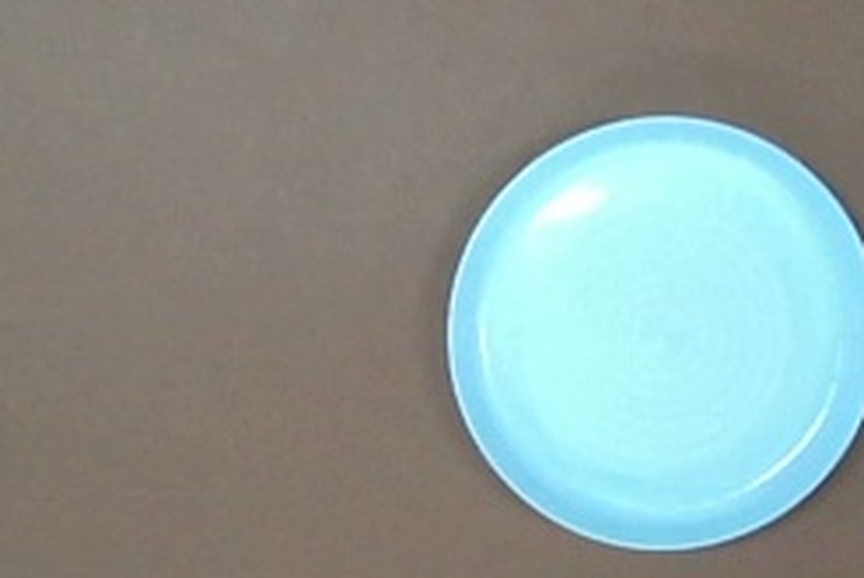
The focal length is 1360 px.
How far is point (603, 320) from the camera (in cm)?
59.7
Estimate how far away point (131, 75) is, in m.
0.61
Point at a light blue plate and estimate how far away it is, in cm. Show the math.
Location: (662, 331)
Edge pixels: (666, 117), (666, 551)
Apparent size = 551 - 117 = 434 px
Actual size ≈ 18.7 cm
Depth = focal length · actual size / apparent size = 1360 · 18.7 / 434 = 58.6 cm
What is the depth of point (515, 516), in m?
0.62
